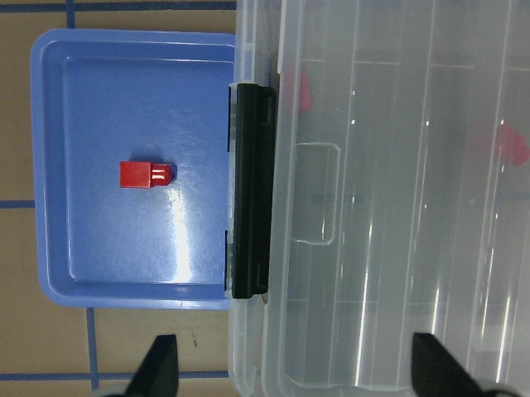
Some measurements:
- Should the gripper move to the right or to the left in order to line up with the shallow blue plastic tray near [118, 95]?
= left
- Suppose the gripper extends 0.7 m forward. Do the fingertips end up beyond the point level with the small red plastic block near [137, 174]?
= yes
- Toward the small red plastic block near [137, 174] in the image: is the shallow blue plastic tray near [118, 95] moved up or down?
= down
